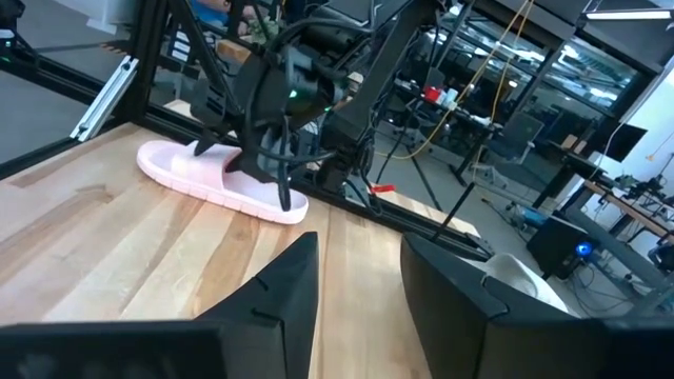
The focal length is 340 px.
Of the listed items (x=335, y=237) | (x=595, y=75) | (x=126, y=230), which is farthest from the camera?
(x=595, y=75)

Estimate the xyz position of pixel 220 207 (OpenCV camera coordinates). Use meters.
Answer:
(-0.160, 0.028, 0.480)

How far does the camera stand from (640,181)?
3.167 meters

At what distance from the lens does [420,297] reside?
8.7 cm

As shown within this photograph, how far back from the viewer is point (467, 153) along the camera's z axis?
469.6 cm

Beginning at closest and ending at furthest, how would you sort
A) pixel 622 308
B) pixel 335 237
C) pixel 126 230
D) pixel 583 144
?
pixel 126 230, pixel 335 237, pixel 622 308, pixel 583 144

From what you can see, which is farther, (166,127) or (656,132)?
(656,132)

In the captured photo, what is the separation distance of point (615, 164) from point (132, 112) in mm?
4282

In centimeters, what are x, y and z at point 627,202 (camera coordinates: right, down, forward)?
(262.7, 13.6, 304.6)

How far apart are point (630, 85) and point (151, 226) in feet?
18.208

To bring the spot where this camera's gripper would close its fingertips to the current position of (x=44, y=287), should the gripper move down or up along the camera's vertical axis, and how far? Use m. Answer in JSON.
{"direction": "down", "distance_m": 0.065}

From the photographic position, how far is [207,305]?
0.336 m

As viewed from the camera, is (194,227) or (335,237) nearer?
(194,227)

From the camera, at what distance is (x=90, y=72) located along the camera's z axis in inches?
23.83

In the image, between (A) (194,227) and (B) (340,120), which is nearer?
(A) (194,227)

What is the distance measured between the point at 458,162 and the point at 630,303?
8.023ft

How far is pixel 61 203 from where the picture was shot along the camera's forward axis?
1.194 ft

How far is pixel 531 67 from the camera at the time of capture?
14.152 ft

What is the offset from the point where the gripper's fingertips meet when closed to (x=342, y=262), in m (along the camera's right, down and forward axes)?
(0.001, 0.089, 0.384)

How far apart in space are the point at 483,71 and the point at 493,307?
4985mm

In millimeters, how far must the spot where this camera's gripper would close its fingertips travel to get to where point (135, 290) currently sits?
295

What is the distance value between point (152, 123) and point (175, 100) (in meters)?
0.138

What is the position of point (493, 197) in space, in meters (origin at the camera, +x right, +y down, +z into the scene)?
(2.036, 0.126, 4.387)

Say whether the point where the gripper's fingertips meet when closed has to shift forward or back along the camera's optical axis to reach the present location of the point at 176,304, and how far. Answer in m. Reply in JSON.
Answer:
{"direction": "forward", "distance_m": 0.213}

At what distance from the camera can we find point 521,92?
4417 mm

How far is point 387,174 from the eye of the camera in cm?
347.1

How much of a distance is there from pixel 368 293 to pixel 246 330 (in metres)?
0.435
